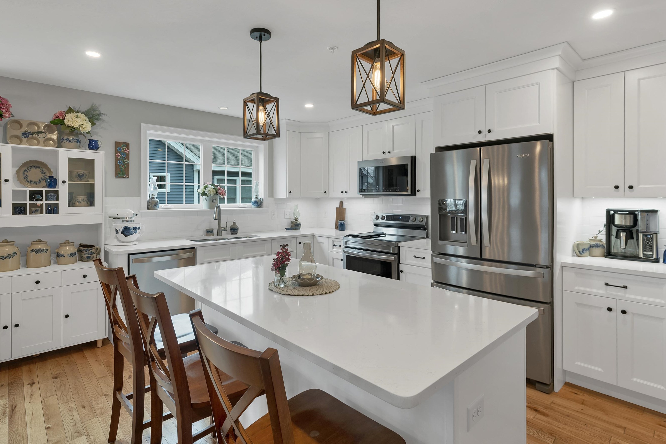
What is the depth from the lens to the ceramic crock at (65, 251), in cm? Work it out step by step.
Edges: (67, 240), (67, 264)
Real size parallel to the image plane ≈ 22.7 cm
Apparent size = 264 - 240 = 24 px
Focal length ≈ 320 px
Depth = focal length · real size / apparent size = 320 · 22.7 / 24 = 302.7 cm
